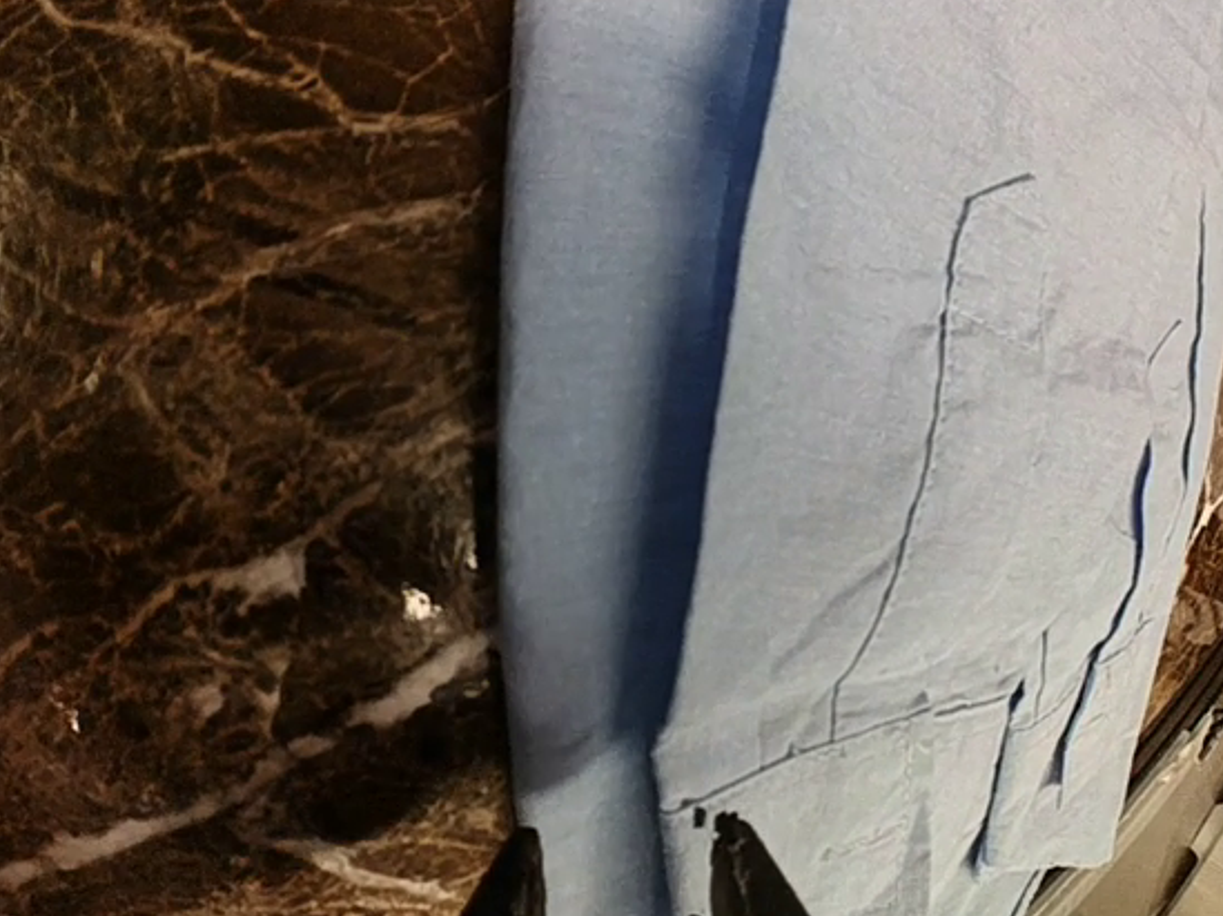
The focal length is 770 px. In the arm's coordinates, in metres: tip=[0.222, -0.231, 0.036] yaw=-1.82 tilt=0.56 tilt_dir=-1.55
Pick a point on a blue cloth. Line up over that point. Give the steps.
Blue cloth: at (872, 237)
Where the gripper would land: (570, 786)
Error right in the picture ≈ 0.051 m
Error up in the picture ≈ 0.078 m
Picture right, in the arm's axes = (cos(yaw), sin(yaw)) = (cos(-1.82), sin(-1.82)) = (-0.247, -0.969)
Picture up, in the arm's axes = (-sin(yaw), cos(yaw)) = (0.969, -0.247)
Move = error right × picture right + error up × picture up = 0.051 × (-0.247, -0.969) + 0.078 × (0.969, -0.247) = (0.063, -0.069) m
Goal = tip + move = (0.222, -0.231) + (0.063, -0.069) = (0.285, -0.300) m
Length of the move = √(0.063² + (-0.069)²) = 0.093 m
Already lined up (within 0.02 m)? 0.093 ≥ 0.02, so no
